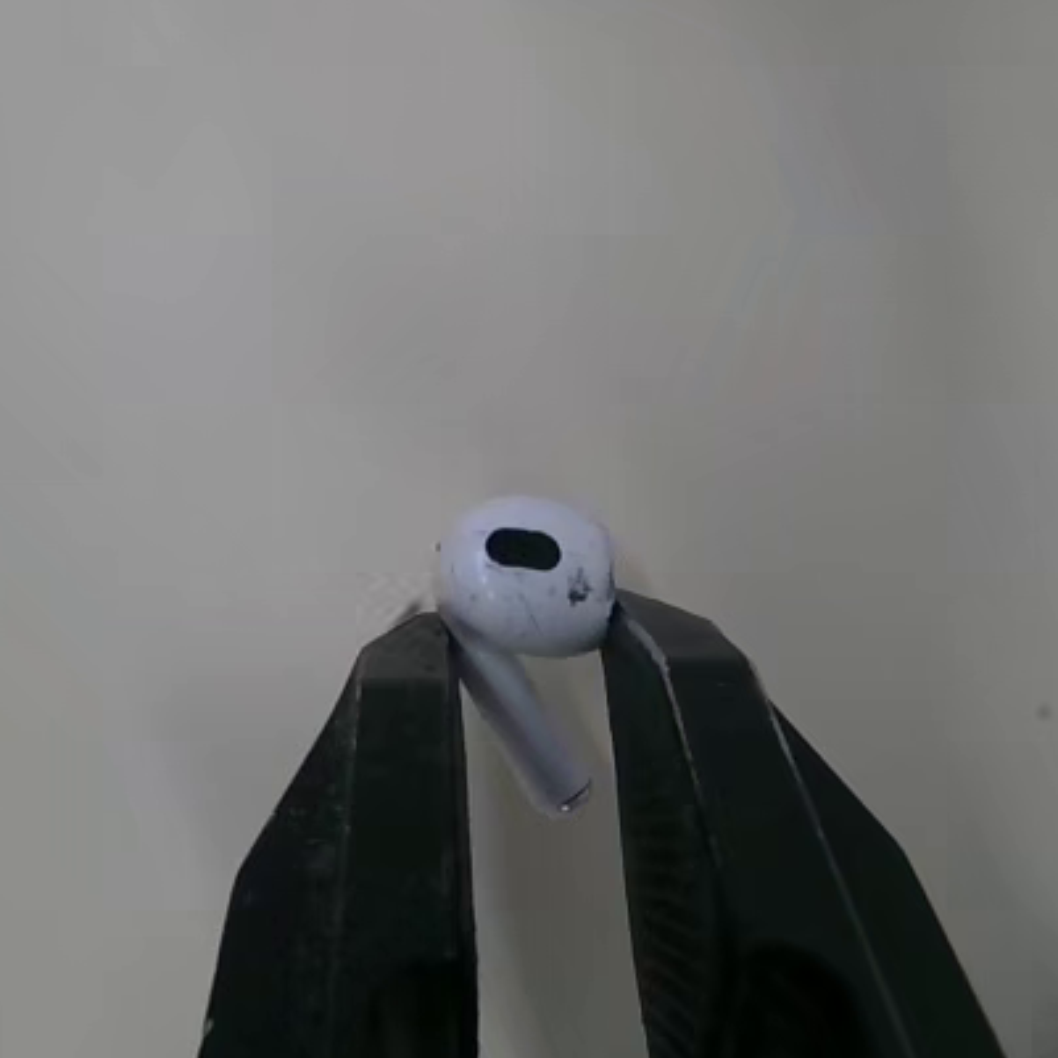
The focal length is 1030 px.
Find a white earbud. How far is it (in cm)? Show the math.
Pixel: (526, 581)
Edges: (525, 497), (525, 790)
Size in the image = 790 - 497 = 293 px
Actual size: about 2.8 cm
Distance = focal length * actual size / size in the image = 1030 * 2.8 / 293 = 9.8 cm
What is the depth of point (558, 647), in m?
0.093
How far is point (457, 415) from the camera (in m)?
0.117
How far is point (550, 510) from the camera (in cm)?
9.5
